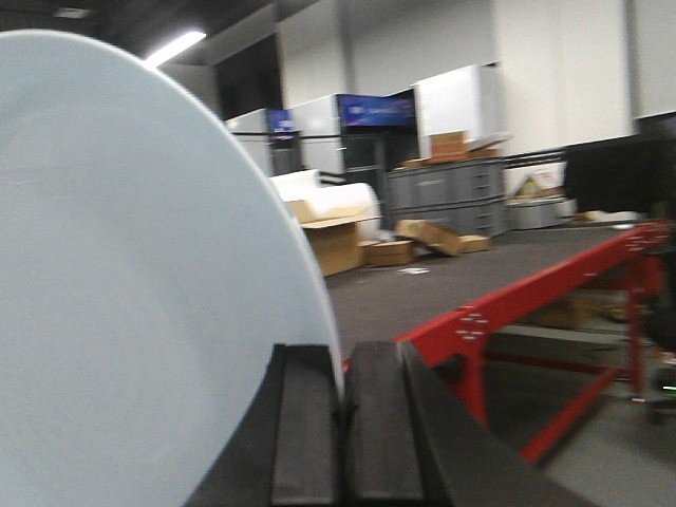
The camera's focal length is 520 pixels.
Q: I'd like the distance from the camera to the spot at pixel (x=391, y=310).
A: about 1072 millimeters
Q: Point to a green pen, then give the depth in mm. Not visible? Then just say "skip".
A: skip
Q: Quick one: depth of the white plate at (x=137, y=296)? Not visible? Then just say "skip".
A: about 160 millimeters
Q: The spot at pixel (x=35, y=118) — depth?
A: about 151 millimeters
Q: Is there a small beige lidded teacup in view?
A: no
